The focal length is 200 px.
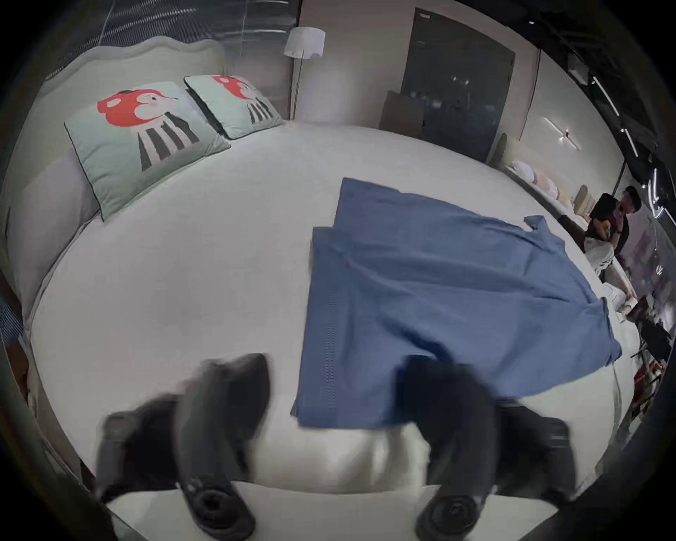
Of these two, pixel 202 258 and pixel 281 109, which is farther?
pixel 281 109

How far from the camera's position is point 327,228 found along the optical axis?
0.730ft

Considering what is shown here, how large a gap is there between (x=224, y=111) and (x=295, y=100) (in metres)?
2.07

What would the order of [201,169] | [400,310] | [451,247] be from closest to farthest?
[400,310]
[451,247]
[201,169]

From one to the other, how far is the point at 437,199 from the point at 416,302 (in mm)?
242

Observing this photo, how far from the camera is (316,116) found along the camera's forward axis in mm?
2036

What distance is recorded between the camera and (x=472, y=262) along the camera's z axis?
0.21 metres

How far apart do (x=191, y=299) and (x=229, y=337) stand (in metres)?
0.06

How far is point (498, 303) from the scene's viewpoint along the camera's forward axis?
18.7 cm

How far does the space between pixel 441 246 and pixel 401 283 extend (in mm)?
89

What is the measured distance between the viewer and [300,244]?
0.20 meters

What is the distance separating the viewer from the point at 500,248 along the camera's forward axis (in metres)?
0.25

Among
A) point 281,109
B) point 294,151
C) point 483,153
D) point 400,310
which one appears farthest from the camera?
point 483,153

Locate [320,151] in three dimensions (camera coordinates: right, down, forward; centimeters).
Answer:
(-4.6, -30.3, 45.5)

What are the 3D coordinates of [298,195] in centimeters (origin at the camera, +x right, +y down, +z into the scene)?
(-5.9, -10.9, 27.6)

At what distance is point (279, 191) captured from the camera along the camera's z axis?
0.927 feet

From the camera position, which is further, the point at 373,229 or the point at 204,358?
the point at 373,229

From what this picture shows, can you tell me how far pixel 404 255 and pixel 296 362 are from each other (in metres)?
0.15

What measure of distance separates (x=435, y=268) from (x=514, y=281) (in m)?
0.13

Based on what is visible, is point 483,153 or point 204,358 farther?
point 483,153

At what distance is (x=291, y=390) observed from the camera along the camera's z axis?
0.11 m

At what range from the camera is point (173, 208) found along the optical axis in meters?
0.24

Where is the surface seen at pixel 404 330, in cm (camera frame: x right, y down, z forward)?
(5.5, 5.0, 15.5)
